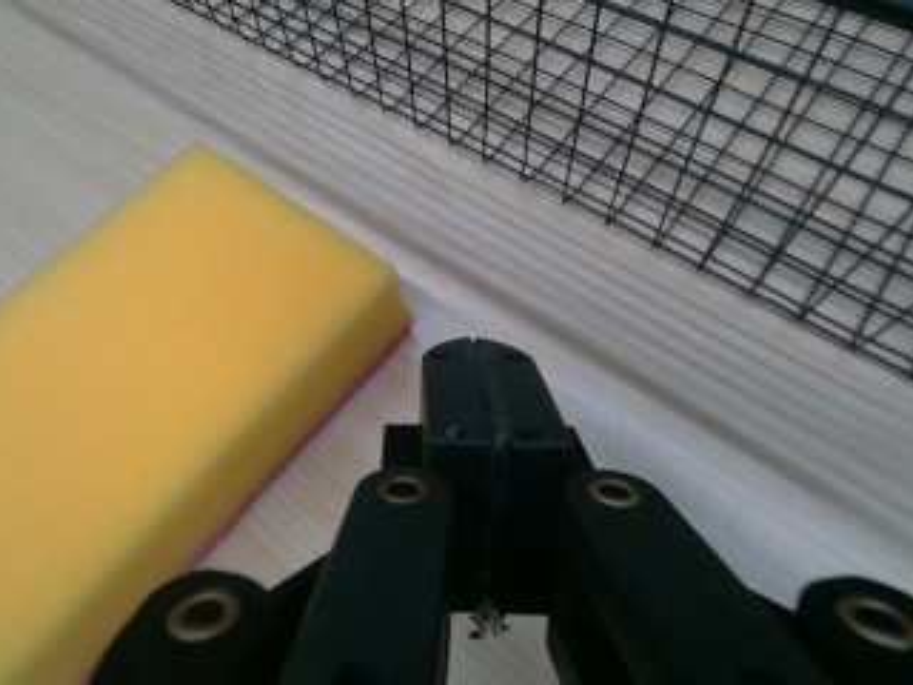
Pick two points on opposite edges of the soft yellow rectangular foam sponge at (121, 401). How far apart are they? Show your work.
Actual span ≈ 7.1 cm
Opposite edges: (27, 283), (220, 523)
Span in pixels = sqrt((220 - 27)^2 + (523 - 283)^2) = 308 px
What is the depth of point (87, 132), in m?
0.21
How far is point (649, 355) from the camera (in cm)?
15.1
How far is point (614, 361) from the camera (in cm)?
15.1
